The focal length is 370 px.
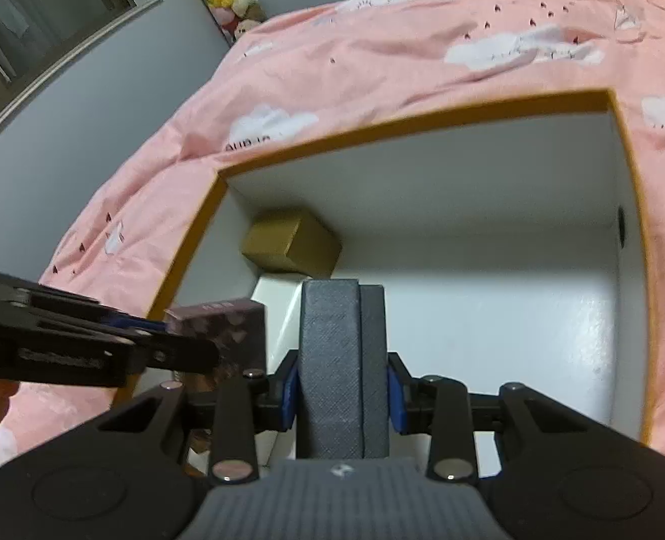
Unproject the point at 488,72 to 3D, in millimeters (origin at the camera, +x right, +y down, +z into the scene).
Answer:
(189, -243, 388)

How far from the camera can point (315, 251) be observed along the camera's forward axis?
1.027 ft

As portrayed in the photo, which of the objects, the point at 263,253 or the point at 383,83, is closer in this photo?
the point at 263,253

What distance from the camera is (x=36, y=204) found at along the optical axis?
42.47 inches

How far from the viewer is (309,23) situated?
0.857 metres

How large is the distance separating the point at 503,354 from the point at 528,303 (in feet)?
0.124

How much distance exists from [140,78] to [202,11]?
0.640m

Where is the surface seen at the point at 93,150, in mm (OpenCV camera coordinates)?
(-995, -497, 1282)

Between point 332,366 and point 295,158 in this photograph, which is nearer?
point 332,366

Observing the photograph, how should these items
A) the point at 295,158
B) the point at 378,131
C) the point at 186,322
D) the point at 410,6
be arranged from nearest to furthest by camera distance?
the point at 186,322 < the point at 378,131 < the point at 295,158 < the point at 410,6

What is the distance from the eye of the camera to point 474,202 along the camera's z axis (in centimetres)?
24.4

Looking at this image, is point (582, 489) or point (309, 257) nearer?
point (582, 489)

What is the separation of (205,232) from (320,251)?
0.097 metres

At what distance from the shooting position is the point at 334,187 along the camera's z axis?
27.5 centimetres

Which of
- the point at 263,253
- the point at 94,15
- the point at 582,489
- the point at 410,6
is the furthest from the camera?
the point at 94,15

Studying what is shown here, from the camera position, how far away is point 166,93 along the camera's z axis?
1583 millimetres

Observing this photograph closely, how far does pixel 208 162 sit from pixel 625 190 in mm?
485

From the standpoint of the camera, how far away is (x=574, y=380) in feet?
0.587

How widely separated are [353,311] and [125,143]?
1684 mm

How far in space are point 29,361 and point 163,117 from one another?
1.812 metres

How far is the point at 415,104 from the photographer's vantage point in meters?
0.375

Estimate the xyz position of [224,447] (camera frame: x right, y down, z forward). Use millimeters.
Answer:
(-20, 33, 63)

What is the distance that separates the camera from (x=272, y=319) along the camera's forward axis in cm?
30.6
